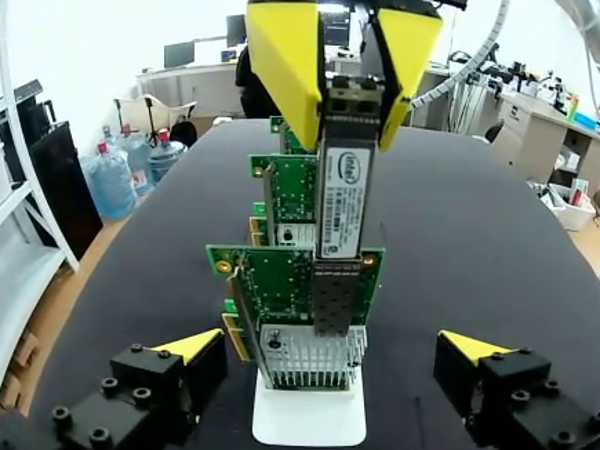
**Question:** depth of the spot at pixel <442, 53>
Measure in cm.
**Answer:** Approximately 231 cm

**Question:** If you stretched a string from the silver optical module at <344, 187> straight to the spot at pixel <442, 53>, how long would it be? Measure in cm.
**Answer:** Approximately 315 cm

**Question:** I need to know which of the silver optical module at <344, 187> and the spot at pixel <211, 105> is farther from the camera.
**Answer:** The spot at pixel <211, 105>

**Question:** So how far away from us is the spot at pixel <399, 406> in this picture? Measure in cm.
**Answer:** Approximately 18 cm

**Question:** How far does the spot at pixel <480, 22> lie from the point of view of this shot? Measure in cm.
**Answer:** Approximately 199 cm

